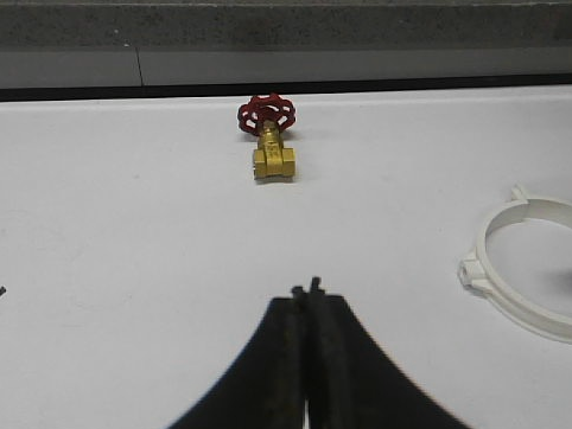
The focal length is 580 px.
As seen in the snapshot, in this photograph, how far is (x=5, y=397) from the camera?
0.35 metres

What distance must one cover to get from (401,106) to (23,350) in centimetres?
40.3

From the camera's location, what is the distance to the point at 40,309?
1.302 feet

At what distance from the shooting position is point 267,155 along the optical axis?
489 mm

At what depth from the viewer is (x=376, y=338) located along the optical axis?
0.39 meters

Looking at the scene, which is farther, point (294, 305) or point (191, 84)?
point (191, 84)

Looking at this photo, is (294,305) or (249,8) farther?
(249,8)

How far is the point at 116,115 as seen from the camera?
0.56 metres

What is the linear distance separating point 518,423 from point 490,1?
15.22 inches

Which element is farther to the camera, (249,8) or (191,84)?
(191,84)

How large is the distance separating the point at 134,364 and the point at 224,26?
0.32m

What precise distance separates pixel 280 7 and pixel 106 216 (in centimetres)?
24.2

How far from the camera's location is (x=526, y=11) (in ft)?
1.81

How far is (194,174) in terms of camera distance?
50.1cm

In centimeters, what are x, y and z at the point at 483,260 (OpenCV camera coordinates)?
(14.3, 3.3, 41.9)

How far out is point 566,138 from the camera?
0.56m

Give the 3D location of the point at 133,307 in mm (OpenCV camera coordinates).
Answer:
(-103, 63, 401)

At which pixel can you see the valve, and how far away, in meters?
[269,139], 0.502 meters
